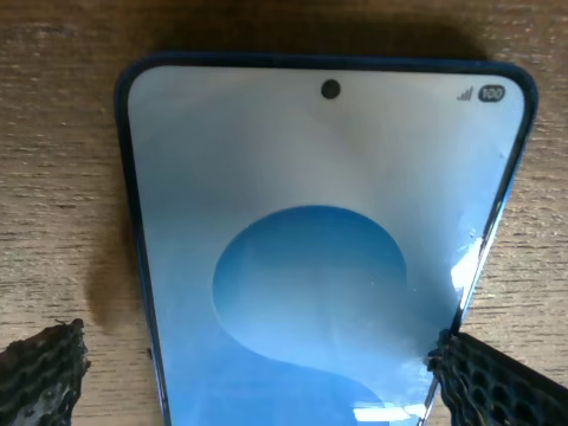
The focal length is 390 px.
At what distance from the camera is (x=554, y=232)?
95 millimetres

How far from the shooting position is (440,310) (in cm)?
9.4

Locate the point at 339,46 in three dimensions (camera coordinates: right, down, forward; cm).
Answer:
(1.0, -3.2, 7.4)

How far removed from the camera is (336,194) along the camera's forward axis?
0.078 metres

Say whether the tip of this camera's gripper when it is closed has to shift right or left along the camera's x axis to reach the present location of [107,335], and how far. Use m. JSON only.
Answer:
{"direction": "left", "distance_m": 0.043}

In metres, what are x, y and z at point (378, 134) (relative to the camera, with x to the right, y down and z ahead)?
(0.017, -0.015, 0.072)

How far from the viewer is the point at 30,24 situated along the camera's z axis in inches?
2.70

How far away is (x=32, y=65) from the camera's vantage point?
72 mm

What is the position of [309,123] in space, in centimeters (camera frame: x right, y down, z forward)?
(0.5, -1.6, 7.1)

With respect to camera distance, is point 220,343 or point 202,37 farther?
point 220,343

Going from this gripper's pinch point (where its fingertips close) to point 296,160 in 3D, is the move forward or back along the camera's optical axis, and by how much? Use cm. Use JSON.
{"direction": "back", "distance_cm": 2.1}

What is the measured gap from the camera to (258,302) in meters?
0.090

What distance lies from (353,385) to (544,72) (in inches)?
3.36

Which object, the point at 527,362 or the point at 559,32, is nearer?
the point at 559,32

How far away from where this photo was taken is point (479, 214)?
0.083 m

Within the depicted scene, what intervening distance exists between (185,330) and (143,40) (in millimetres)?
65

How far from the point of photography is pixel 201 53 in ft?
0.228

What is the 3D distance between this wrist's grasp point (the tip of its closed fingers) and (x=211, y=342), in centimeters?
1.3

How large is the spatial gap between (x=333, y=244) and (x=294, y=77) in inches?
1.41

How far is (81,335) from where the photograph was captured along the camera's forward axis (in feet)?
0.322

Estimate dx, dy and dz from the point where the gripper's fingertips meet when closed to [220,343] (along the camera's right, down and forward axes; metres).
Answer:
(-0.011, -0.001, 0.000)

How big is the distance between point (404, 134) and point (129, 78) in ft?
0.168

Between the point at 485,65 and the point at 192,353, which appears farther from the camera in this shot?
the point at 192,353

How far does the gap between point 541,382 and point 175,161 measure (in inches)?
3.09

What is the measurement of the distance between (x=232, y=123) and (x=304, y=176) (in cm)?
1.7
